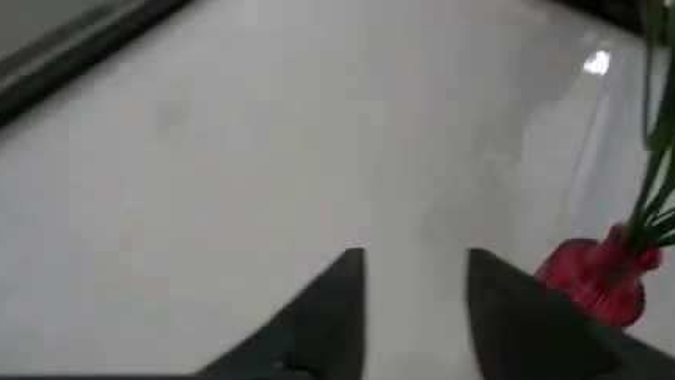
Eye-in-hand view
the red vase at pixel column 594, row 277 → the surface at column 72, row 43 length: 18.4 in
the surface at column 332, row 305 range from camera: 3.1 in
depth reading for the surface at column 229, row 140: 17.4 in
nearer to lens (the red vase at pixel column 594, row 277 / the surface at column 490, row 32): the red vase at pixel column 594, row 277
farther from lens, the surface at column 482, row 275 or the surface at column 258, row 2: the surface at column 258, row 2
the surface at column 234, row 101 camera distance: 18.6 in
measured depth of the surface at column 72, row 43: 18.6 in
